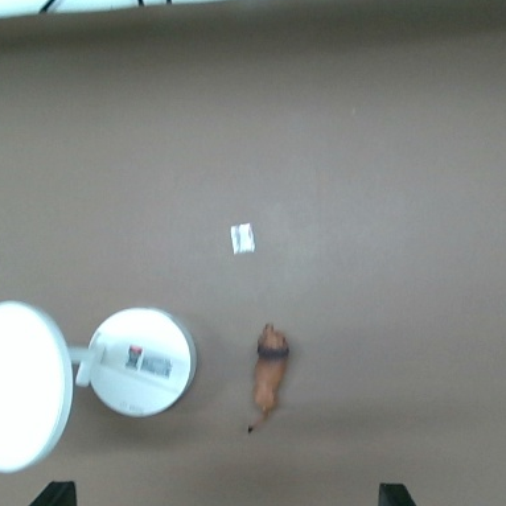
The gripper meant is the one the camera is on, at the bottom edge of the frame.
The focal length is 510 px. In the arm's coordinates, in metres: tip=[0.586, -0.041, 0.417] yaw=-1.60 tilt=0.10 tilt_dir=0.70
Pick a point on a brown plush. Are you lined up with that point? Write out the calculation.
Brown plush: at (274, 349)
Spot straight below the gripper: (276, 352)
Error right in the picture ≈ -0.003 m
Error up in the picture ≈ 0.004 m
Picture right, in the arm's axes = (cos(yaw), sin(yaw)) = (cos(-1.60), sin(-1.60)) = (-0.029, -1.000)
Picture up, in the arm's axes = (-sin(yaw), cos(yaw)) = (1.000, -0.029)
Move = error right · picture right + error up · picture up = -0.003 · (-0.029, -1.000) + 0.004 · (1.000, -0.029) = (0.004, 0.003) m
New position = tip + move = (0.586, -0.041) + (0.004, 0.003) = (0.590, -0.038) m
Length of the move = √(0.004² + 0.003²) = 0.005 m
Lined up (within 0.02 m)? 0.005 < 0.02, so yes
